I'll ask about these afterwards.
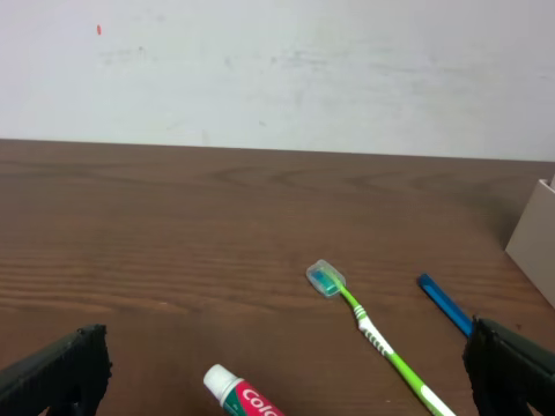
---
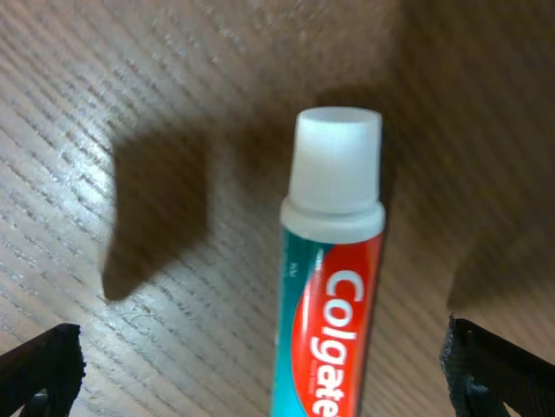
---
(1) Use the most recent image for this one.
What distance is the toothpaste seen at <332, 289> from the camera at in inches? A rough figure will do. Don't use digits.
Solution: three inches
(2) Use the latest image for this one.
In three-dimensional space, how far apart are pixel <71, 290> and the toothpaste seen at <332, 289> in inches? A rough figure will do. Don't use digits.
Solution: three inches
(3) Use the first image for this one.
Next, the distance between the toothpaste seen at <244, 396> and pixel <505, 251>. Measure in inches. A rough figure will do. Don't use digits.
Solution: fourteen inches
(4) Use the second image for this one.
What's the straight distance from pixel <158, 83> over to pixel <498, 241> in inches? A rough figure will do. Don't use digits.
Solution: four inches
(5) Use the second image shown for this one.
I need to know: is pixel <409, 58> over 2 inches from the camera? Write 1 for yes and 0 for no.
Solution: 1
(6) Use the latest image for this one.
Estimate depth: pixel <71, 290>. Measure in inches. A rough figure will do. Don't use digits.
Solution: four inches
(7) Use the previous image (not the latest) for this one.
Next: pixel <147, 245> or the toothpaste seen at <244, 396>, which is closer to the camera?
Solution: the toothpaste seen at <244, 396>
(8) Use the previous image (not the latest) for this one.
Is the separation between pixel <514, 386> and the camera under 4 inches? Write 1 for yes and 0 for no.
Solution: 1
